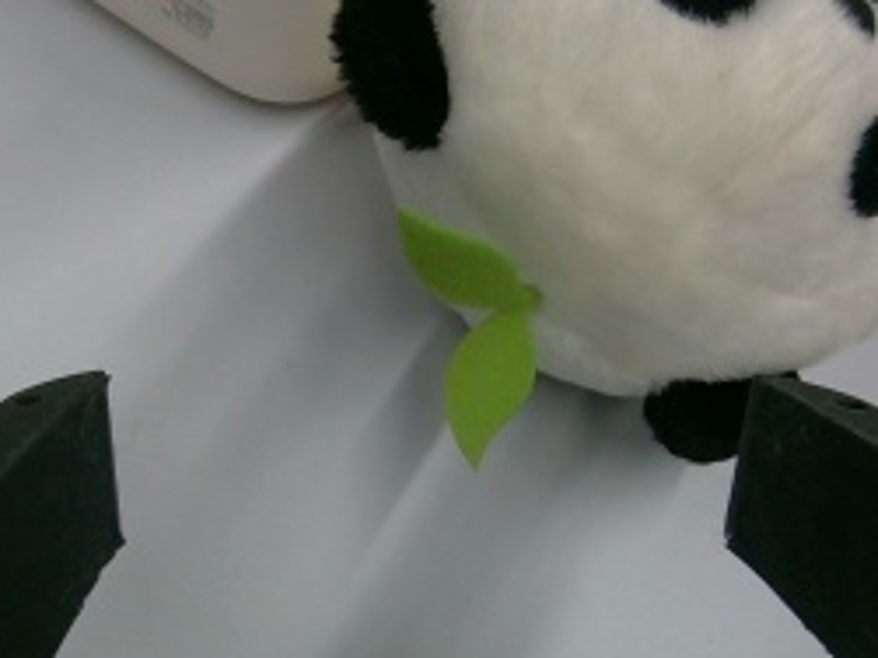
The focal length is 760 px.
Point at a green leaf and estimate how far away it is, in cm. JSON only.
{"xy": [494, 365], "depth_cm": 15.8}
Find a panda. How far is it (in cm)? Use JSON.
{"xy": [687, 120], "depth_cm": 12.8}
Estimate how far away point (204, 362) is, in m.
0.205
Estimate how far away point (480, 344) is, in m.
0.161
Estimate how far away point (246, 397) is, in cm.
20.2
